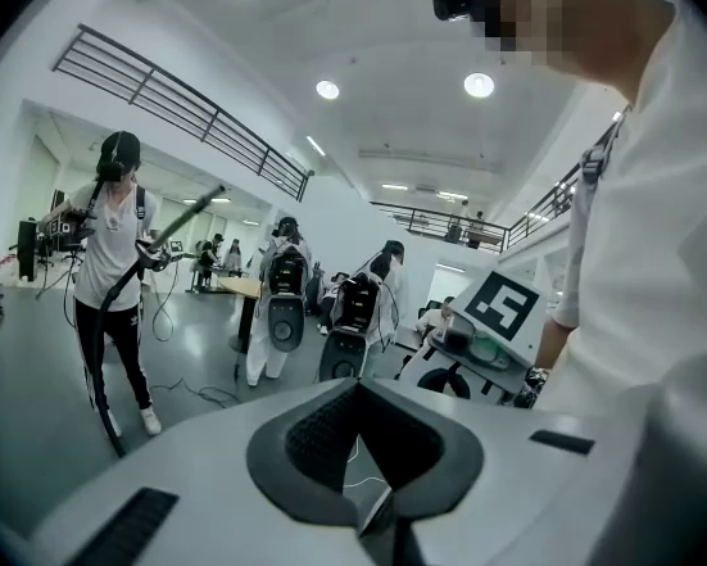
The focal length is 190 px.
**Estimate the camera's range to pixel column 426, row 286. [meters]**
4.577 m

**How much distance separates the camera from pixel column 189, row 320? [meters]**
2.439 m

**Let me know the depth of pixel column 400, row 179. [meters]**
8.922 m

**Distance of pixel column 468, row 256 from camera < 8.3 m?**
yep

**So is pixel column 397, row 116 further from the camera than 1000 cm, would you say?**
nope

